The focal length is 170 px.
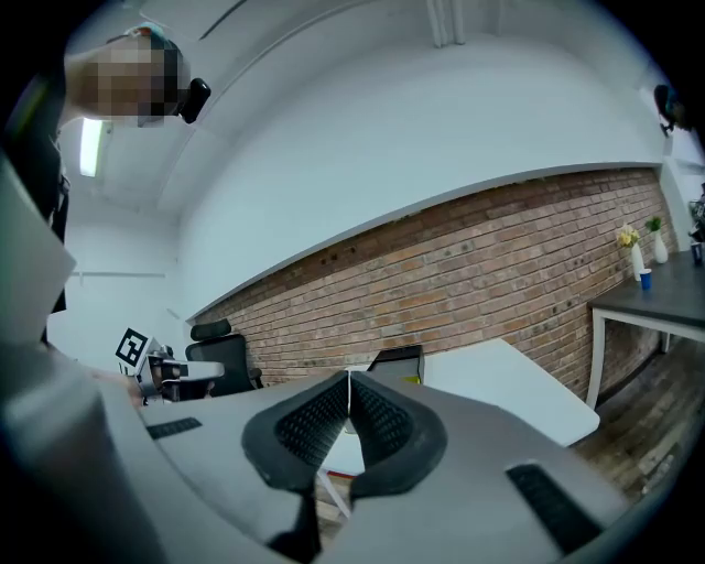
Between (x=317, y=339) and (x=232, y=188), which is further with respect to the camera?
(x=232, y=188)

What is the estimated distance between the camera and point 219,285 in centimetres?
119.3

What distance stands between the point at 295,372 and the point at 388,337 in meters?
0.708

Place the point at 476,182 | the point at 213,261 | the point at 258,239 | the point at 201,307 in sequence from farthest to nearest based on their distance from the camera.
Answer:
the point at 201,307 → the point at 213,261 → the point at 258,239 → the point at 476,182

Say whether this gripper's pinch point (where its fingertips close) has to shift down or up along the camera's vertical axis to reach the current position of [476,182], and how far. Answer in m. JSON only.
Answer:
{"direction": "up", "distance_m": 0.482}

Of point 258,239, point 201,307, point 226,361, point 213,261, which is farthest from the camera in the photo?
point 201,307

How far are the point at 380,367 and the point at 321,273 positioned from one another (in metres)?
0.597

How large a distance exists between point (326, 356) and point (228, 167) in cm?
190.6

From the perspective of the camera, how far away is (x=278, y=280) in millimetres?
1091

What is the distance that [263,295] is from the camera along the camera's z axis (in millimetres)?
1152

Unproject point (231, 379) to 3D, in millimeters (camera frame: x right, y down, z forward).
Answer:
(-958, 727, 1038)

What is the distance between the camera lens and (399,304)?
78.9 centimetres

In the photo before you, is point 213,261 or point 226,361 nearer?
point 226,361

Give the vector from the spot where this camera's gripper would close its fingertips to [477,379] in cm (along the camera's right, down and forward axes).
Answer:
(39.5, 23.8, 30.6)

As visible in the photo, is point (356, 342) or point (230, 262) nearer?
point (356, 342)

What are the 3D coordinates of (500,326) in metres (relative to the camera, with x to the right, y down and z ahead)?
(0.667, 0.180, 0.603)

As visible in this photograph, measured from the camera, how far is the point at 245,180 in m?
1.058

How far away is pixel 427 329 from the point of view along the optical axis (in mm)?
736

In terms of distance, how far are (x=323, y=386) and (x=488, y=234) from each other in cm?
88.5

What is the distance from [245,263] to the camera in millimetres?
1035

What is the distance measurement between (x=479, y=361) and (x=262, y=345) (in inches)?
53.86

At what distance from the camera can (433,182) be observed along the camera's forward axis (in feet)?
1.945

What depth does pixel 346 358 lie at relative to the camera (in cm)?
89.6

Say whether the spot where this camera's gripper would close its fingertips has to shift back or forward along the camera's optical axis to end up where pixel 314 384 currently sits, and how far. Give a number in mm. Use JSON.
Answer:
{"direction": "back", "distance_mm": 21}

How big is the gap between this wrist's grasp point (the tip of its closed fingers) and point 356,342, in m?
0.806

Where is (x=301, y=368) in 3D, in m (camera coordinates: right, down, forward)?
(-0.352, 0.545, 1.024)

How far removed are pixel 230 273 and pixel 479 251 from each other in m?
1.593
